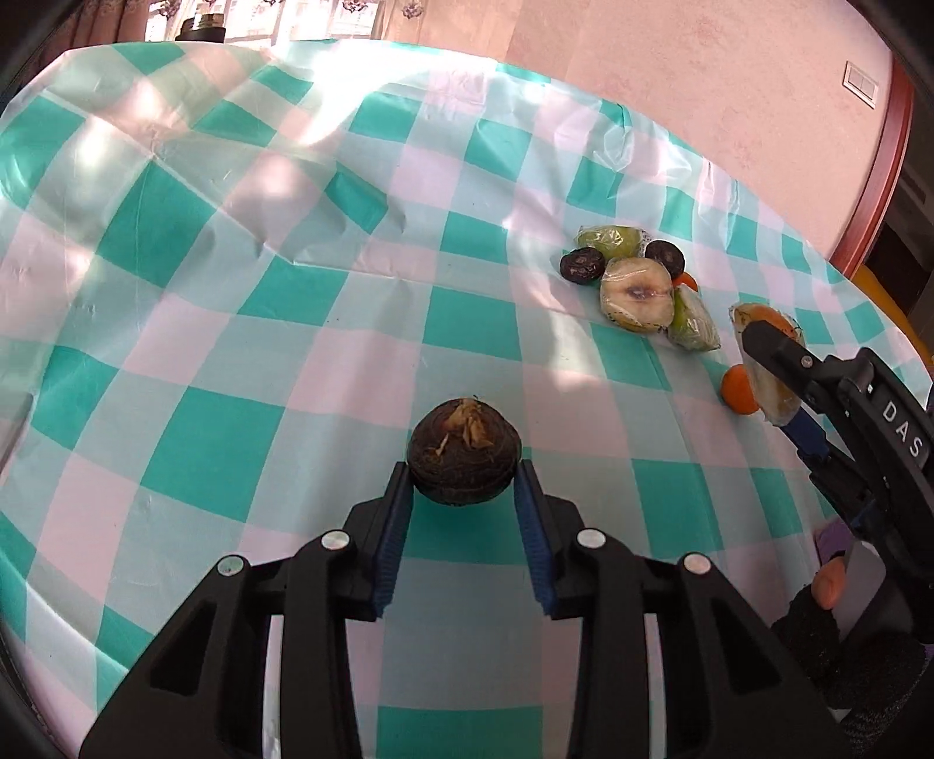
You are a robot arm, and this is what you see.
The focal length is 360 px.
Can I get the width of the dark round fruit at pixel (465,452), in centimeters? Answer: Something like 3.7 centimeters.
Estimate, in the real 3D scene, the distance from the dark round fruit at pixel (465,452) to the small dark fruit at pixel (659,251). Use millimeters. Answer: approx 260 millimeters
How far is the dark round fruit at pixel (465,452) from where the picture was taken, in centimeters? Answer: Roughly 11.2 centimeters from the viewpoint.
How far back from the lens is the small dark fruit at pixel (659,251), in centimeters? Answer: The camera is 26.1 centimeters from the small dark fruit at pixel (659,251).
